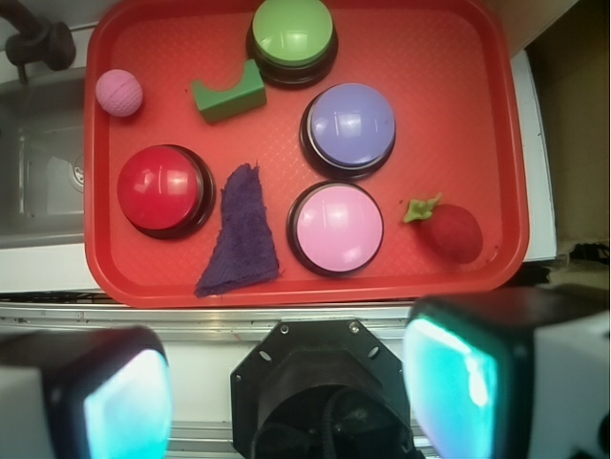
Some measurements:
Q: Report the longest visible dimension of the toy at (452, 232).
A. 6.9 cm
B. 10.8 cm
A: A
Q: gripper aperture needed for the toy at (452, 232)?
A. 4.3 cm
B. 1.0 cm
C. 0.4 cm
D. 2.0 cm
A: A
